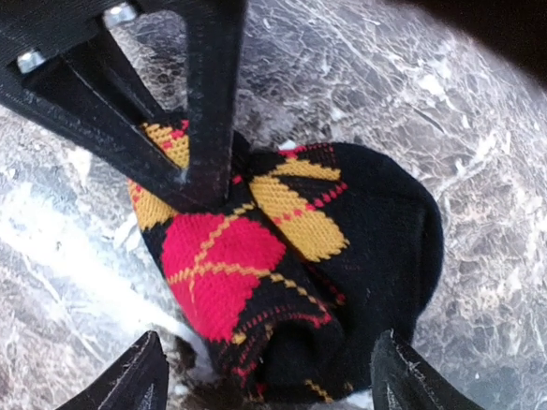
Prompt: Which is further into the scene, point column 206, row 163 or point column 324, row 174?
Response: point column 324, row 174

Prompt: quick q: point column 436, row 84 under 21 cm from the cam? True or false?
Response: true

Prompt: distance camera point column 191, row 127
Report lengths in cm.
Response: around 6.9 cm

